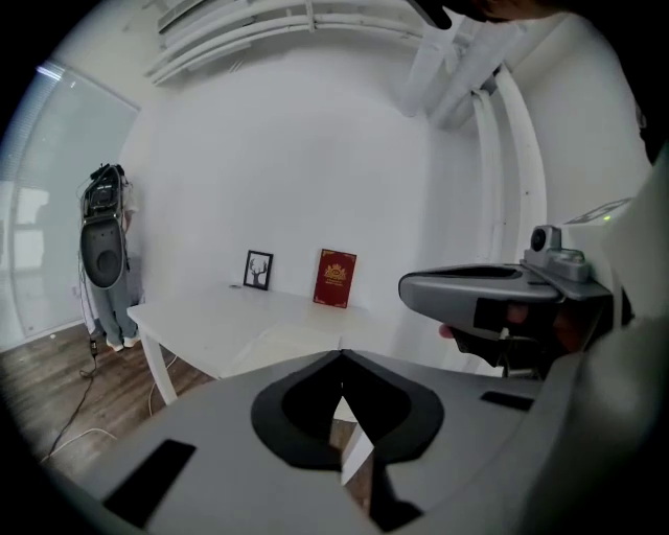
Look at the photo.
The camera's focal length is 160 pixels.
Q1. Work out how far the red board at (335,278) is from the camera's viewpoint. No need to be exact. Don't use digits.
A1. Seventy-six centimetres.

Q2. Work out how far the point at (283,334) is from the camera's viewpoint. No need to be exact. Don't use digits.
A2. Forty-four centimetres.

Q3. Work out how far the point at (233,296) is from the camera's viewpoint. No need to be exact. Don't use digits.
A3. Sixty-four centimetres.

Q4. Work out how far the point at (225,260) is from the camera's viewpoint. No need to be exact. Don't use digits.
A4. Eighty-three centimetres.

